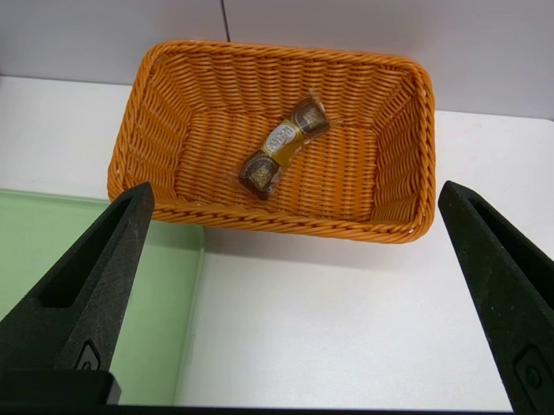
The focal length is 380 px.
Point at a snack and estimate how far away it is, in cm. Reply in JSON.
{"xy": [285, 144], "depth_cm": 39.0}
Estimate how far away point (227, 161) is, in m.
0.43
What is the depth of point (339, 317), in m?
0.38
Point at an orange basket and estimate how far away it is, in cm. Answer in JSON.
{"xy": [270, 224], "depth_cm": 32.2}
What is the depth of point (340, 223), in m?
0.32
